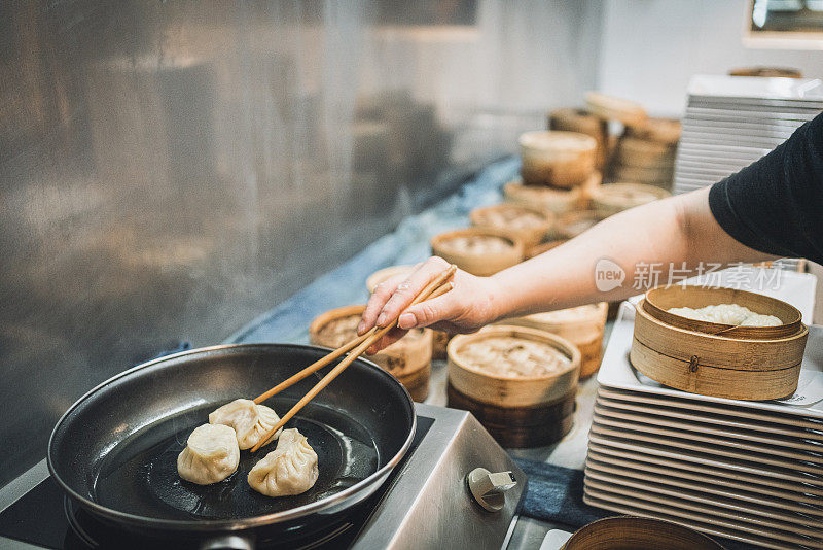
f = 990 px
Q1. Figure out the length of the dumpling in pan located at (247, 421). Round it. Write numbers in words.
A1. six centimetres

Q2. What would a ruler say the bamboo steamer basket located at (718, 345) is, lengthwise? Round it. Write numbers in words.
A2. fifteen centimetres

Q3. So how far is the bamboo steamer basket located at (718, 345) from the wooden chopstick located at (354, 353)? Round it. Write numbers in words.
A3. thirty-two centimetres

